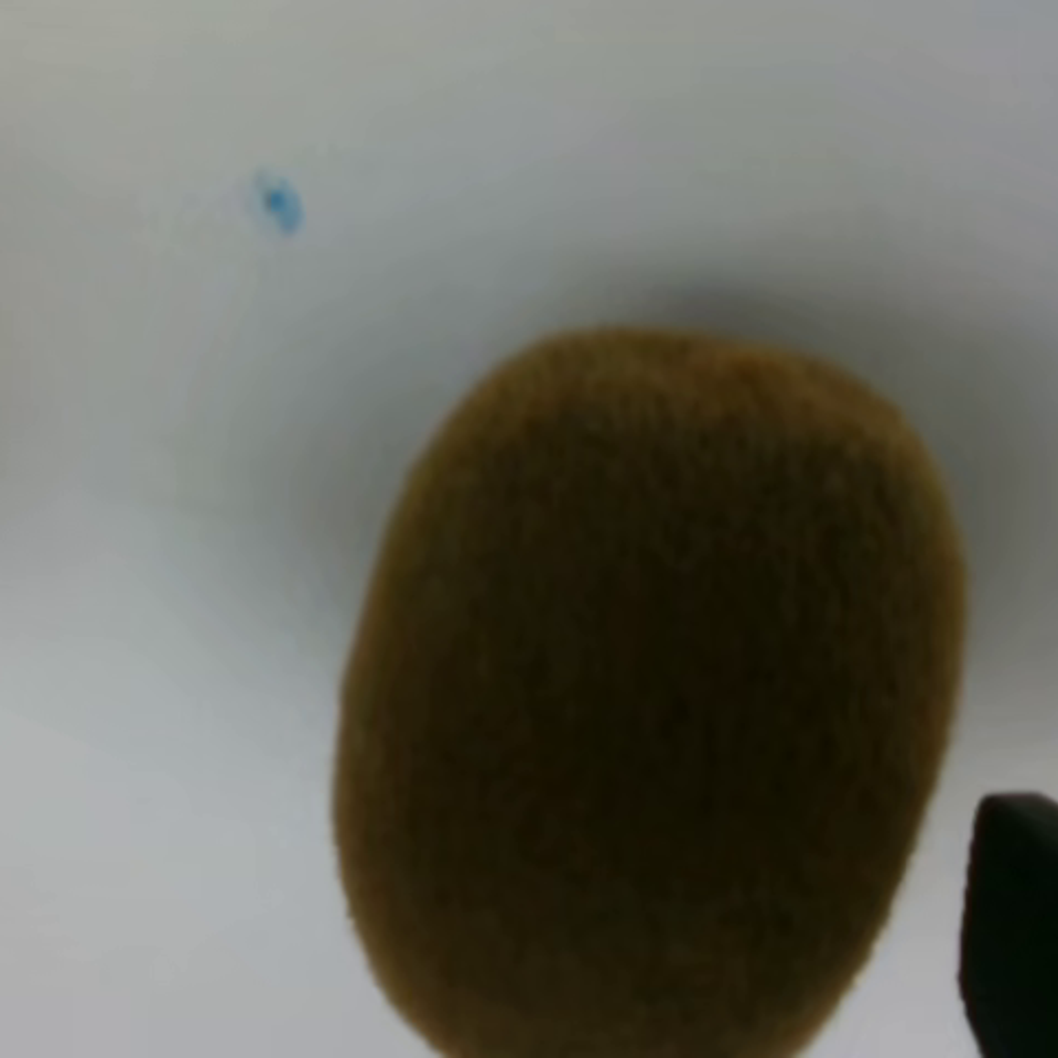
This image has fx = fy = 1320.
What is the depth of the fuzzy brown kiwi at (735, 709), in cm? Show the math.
True span ≈ 5.3 cm
Endpoints: (346, 674), (947, 729)
Span in the image = √((947 − 346)² + (729 − 674)²) = 604 px
Distance = focal length × true span ÷ span in the image = 1320 × 5.3 ÷ 604 = 11.6 cm
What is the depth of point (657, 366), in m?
0.110
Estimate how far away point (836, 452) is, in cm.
10.7
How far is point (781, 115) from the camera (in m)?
0.136
